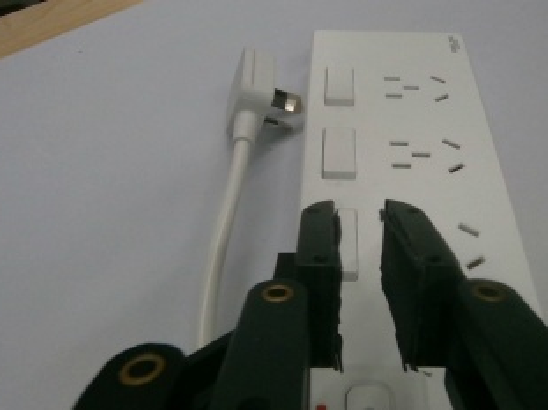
Prompt: What depth would a depth sensor at the camera report for the power strip located at x=400, y=146?
Response: About 169 mm.

Prompt: the switch located at x=339, y=166, width
Response: About 14 mm.

Prompt: What's the camera depth reading for the switch located at x=339, y=166?
Response: About 159 mm.

